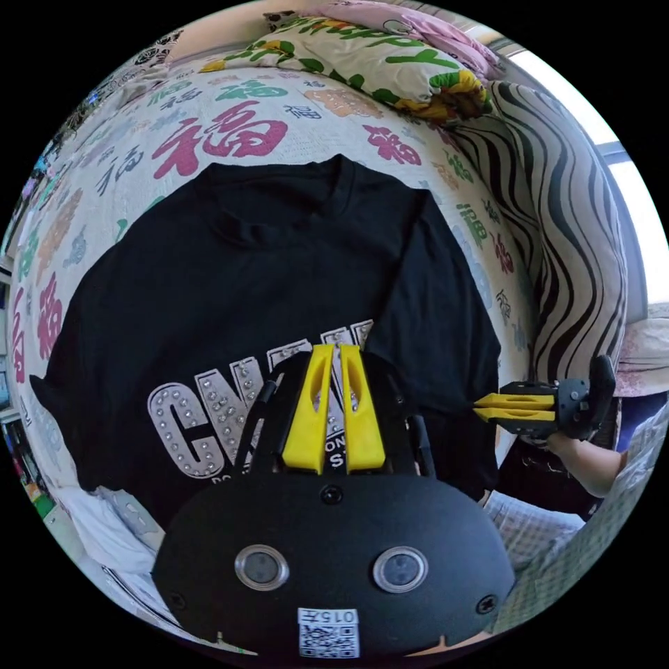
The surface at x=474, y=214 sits thirty-nine centimetres from the camera.
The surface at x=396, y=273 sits twenty-five centimetres from the camera.
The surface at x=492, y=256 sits thirty-nine centimetres from the camera.
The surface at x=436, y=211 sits twenty-eight centimetres from the camera.
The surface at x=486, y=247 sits thirty-nine centimetres from the camera.
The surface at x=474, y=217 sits thirty-eight centimetres from the camera.
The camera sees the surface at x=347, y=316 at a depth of twenty-three centimetres.
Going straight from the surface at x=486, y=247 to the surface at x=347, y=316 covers forty-five centimetres.
